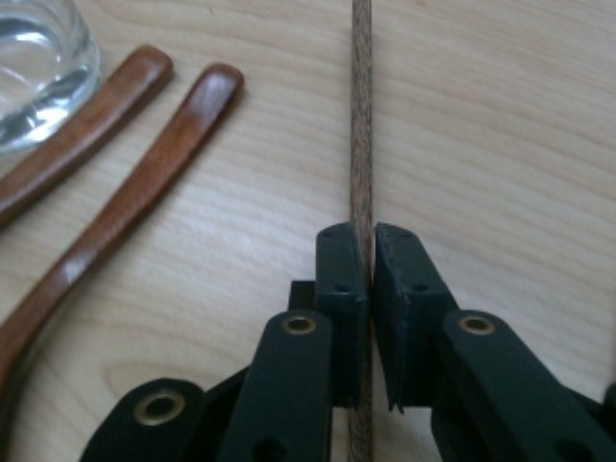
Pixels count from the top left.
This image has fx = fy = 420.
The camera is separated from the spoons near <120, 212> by 0.123 m.
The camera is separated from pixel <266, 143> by 0.138 m.
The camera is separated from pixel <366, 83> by 0.141 m.
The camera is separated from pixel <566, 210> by 0.122 m.
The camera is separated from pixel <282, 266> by 0.121 m.
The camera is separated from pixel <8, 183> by 0.129 m.
